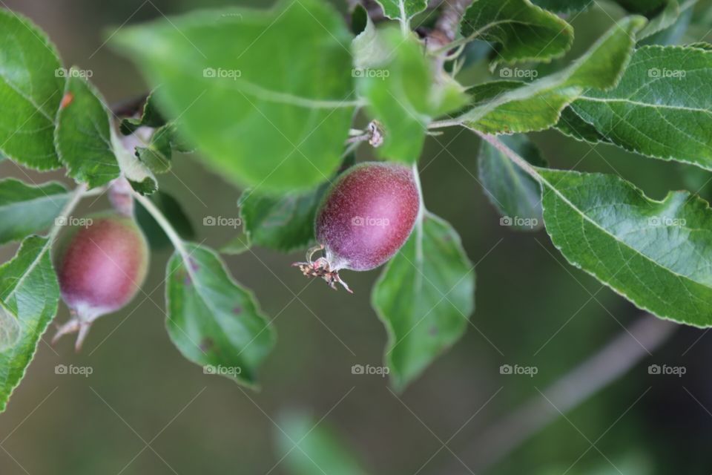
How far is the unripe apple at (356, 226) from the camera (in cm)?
30.6
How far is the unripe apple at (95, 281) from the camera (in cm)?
33.2
